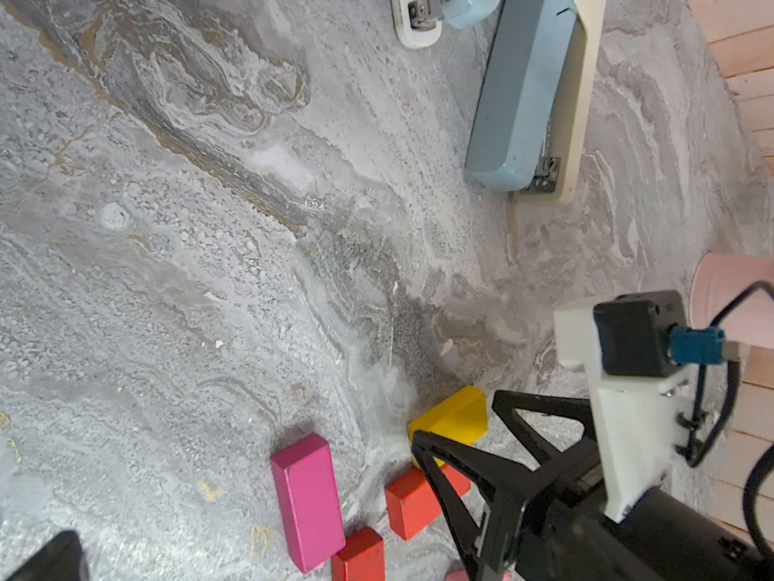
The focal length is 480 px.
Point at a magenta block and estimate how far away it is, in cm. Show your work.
Location: (305, 481)
Edges: (297, 442), (322, 563)
Apparent size = √((322 - 297)² + (563 - 442)²) = 124 px
Actual size ≈ 6.3 cm
Depth = focal length · actual size / apparent size = 480 · 6.3 / 124 = 24.4 cm
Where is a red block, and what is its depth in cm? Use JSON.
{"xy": [358, 564], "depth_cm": 26.9}
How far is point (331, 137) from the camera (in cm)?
24.5
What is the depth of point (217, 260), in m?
0.219
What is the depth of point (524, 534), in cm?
21.3
